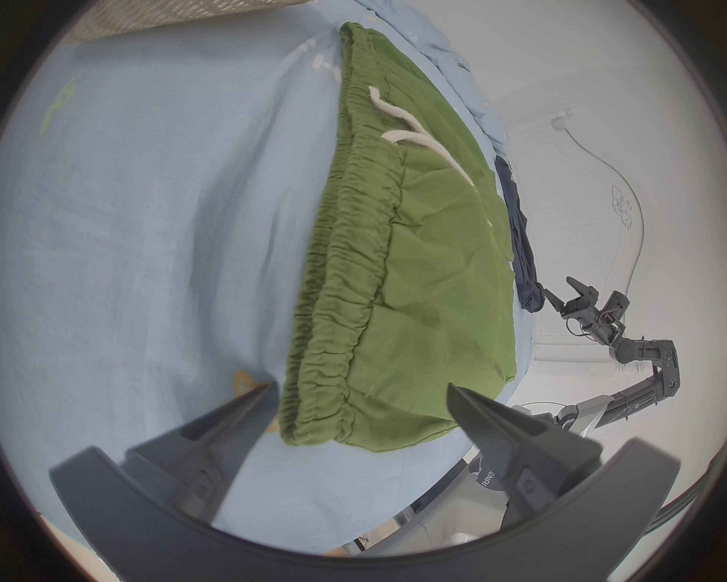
### Tell me the distance from the camera to the surface at (290, 225).
A) 0.9 inches B) 6.9 inches C) 1.8 inches D) 3.5 inches
D

### Depth reading at the surface at (426, 163)?
A) 11.8 inches B) 4.3 inches C) 7.1 inches
B

### Depth reading at the surface at (479, 251)?
A) 5.3 inches B) 3.5 inches
A

### Can you tell how far the surface at (241, 279) is from the camera?
A) 2.9 inches B) 1.3 inches
A

### Which object, the surface at (451, 453) or the surface at (463, 125), has more distance to the camera?
A) the surface at (451, 453) B) the surface at (463, 125)
B

### What depth does the camera see the surface at (348, 296) at?
A) 2.2 inches B) 7.0 inches C) 3.3 inches D) 4.8 inches
C

